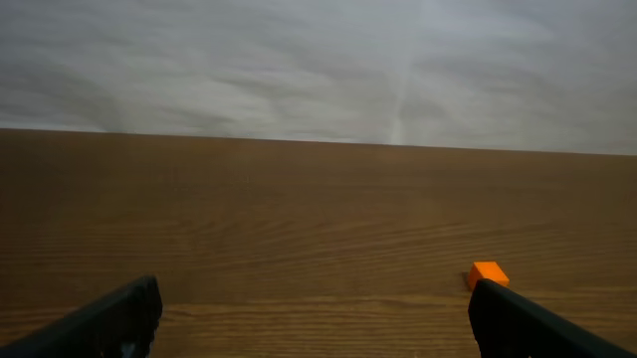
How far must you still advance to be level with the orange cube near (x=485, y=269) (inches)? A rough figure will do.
approx. 8 inches
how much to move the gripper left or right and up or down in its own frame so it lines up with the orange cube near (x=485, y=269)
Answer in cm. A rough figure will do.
17 centimeters right and 16 centimeters down
